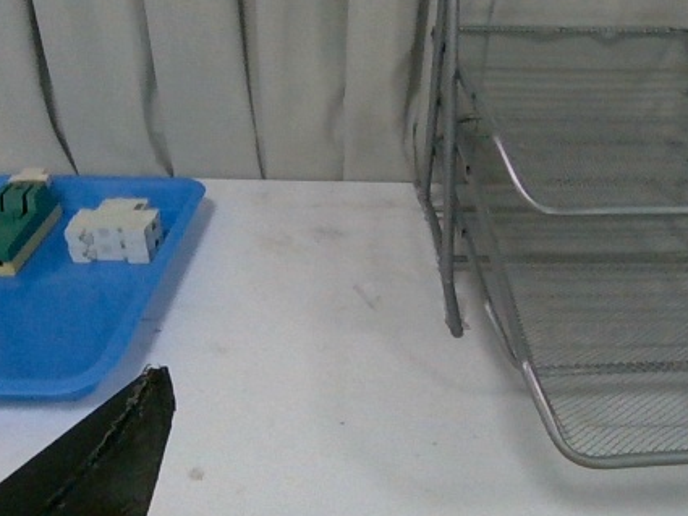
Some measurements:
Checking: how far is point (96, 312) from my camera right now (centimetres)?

53.8 centimetres

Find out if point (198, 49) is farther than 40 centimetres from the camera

yes

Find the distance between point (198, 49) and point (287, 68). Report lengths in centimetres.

9.0 centimetres

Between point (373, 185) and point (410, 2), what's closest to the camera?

point (410, 2)

